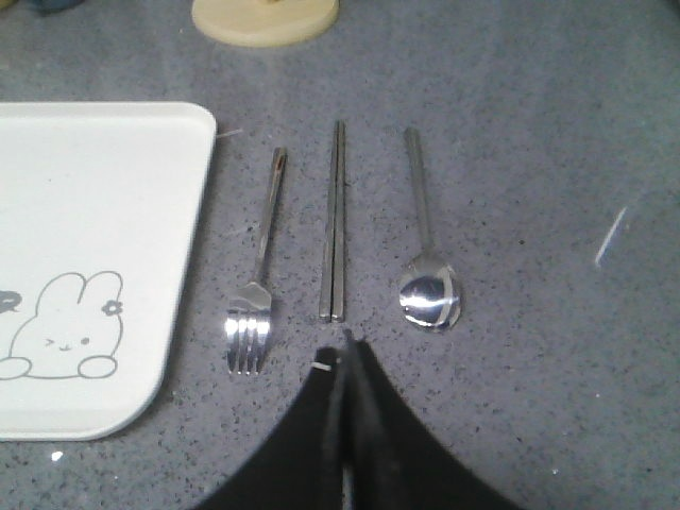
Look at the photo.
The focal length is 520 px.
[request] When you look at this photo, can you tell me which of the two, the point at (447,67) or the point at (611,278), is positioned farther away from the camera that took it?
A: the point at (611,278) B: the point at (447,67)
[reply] B: the point at (447,67)
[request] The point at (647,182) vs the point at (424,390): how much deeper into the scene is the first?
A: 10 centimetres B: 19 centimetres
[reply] A: 10 centimetres
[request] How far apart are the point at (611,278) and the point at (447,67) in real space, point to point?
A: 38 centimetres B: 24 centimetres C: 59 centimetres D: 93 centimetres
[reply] B: 24 centimetres
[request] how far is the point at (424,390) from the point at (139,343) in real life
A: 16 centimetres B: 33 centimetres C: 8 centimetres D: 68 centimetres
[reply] A: 16 centimetres
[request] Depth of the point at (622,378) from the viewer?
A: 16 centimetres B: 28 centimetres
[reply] B: 28 centimetres
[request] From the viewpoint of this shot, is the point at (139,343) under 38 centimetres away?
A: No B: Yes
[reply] B: Yes
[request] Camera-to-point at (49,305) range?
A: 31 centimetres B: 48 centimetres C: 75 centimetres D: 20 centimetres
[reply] A: 31 centimetres
